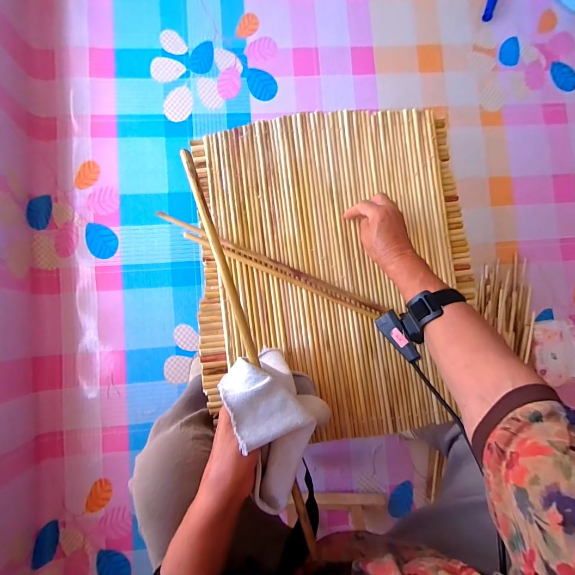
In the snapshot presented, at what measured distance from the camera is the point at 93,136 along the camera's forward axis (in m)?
0.74

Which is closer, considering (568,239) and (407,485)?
(407,485)

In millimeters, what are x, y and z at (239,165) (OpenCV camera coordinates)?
(-74, -188, 502)

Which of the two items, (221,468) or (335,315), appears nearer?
(221,468)

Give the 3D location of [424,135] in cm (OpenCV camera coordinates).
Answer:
(22.4, -24.5, 53.2)

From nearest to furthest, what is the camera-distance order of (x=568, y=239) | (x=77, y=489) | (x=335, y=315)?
(x=335, y=315) < (x=77, y=489) < (x=568, y=239)

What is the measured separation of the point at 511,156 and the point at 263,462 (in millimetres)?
945

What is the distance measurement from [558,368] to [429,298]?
0.56 m

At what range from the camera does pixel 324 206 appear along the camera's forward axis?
1.663ft

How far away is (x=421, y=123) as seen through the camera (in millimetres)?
534

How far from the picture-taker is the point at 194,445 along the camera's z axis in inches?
12.99

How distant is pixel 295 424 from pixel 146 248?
0.59 meters

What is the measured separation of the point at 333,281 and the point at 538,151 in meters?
0.74

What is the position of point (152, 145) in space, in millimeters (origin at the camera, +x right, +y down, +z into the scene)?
(-317, -331, 759)

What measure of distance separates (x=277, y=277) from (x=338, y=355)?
0.15 meters

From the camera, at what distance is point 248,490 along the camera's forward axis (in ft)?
0.97

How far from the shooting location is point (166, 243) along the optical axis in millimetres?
738

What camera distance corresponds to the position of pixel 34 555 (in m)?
0.61

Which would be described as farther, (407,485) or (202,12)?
(202,12)

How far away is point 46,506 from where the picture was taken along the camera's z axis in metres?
0.65

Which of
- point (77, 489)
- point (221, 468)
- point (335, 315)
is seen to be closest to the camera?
point (221, 468)

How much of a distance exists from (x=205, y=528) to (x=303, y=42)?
994 mm

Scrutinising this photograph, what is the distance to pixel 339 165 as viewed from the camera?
51.7 cm
